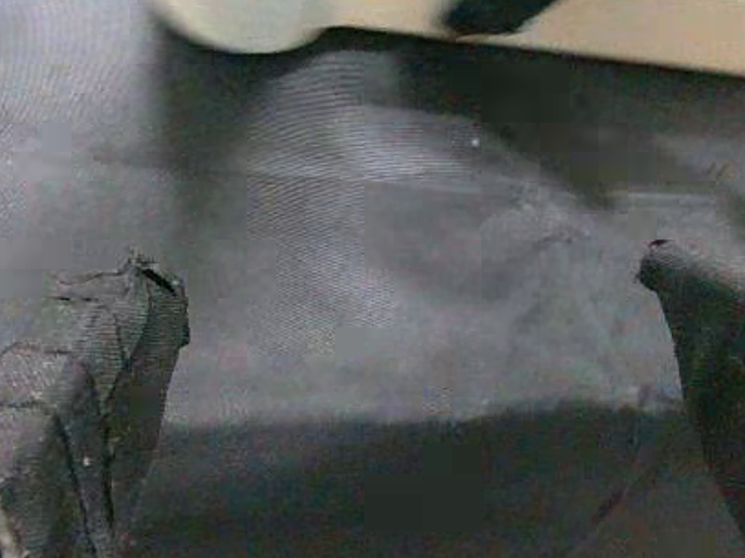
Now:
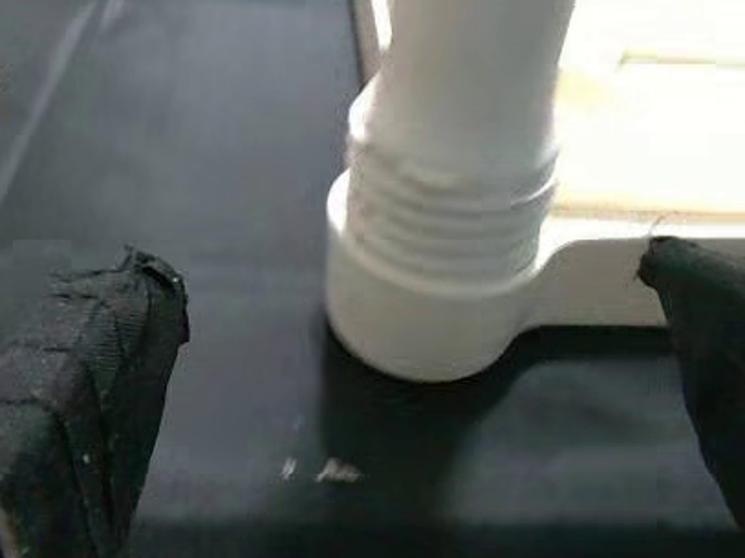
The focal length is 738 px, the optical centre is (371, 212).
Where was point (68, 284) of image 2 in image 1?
on the gripper
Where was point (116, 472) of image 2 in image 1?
on the gripper
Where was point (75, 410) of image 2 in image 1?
on the gripper
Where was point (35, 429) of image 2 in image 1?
on the gripper
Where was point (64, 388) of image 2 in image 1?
on the gripper
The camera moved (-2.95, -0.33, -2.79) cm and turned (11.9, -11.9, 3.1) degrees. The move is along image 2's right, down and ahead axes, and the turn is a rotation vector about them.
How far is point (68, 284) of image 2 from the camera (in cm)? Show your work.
In image 1: it moves with the camera, so can't triangulate
Depth: about 8.2 cm
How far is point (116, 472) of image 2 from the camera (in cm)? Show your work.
In image 1: it moves with the camera, so can't triangulate
Depth: about 7.6 cm
